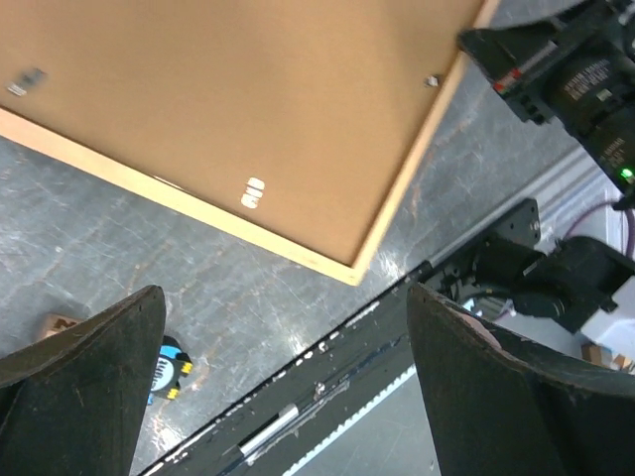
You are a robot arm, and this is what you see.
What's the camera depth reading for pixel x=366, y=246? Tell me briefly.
41.5 cm.
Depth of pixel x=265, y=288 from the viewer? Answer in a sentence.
Its depth is about 38.8 cm.
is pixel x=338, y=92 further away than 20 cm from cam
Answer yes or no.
yes
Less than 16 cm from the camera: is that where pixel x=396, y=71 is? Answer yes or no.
no
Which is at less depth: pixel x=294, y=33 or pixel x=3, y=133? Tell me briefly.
Pixel x=3, y=133, I think.
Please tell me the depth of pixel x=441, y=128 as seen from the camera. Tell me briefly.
Estimated at 44.6 cm.
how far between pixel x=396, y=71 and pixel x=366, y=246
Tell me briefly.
Straight line: 16.0 cm.
